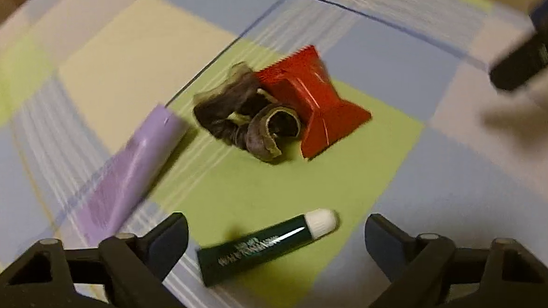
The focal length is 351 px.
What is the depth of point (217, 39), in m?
0.30
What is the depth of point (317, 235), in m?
0.18
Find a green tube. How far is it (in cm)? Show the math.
Position in the image: (268, 246)
Opposite edges: (263, 228), (273, 260)
Size in pixels = sqrt((273 - 263)^2 + (260 - 228)^2) = 34 px
True size: about 1.8 cm
Depth = focal length * true size / size in pixels = 351 * 1.8 / 34 = 18.6 cm
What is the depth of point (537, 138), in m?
0.19
